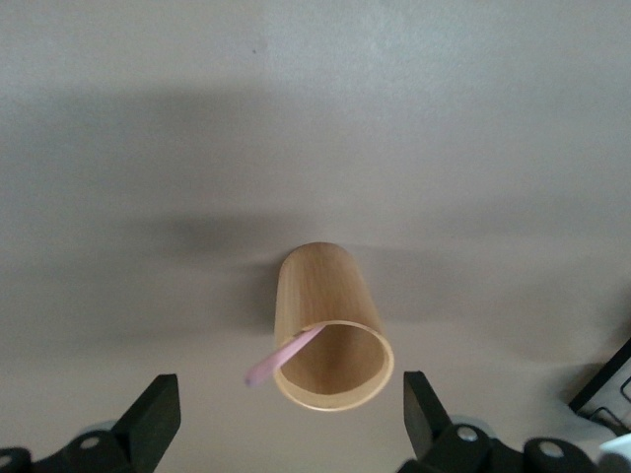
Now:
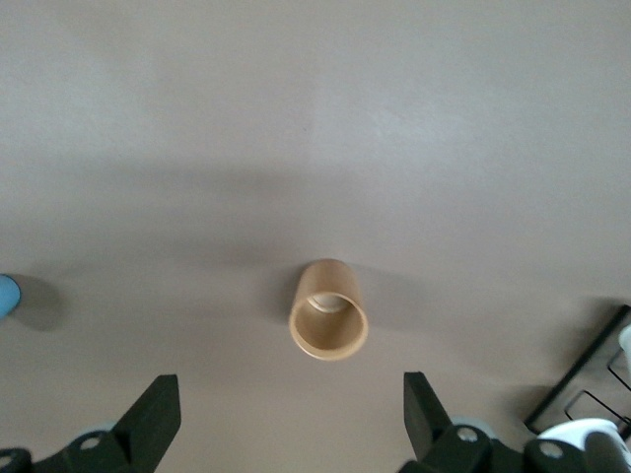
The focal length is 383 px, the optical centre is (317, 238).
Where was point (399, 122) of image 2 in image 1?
[409, 21]
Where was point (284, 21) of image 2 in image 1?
out of view
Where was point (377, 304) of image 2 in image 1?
[386, 294]
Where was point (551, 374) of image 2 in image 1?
[605, 350]
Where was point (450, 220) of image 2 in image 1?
[485, 170]
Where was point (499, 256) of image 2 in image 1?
[550, 214]
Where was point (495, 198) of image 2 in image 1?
[550, 132]
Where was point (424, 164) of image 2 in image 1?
[448, 87]
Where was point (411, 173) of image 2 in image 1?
[429, 105]
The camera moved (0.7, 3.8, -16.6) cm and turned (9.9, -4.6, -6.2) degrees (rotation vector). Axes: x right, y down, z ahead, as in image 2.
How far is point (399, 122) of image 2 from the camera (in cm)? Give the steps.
Same point in image 1: (409, 21)
Lens distortion: small
Without the rotation = (409, 21) rotated by (-9.9, 4.6, 6.2) degrees = (452, 109)
Parallax in x = 452 - 399 = 53 px
Pixels from centre = 452 - 317 = 135 px
Depth = (focal length × move right - pixels from centre × move ahead) / parallax = (383 × 0.7 - 135 × (-16.6)) / 53 = (268.1 - (-2241)) / 53 = 2509.1 / 53 = 47.3 cm
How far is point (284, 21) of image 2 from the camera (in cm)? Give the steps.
Same point in image 1: out of view, so can't triangulate
Depth by eye ≈ 45.2 cm
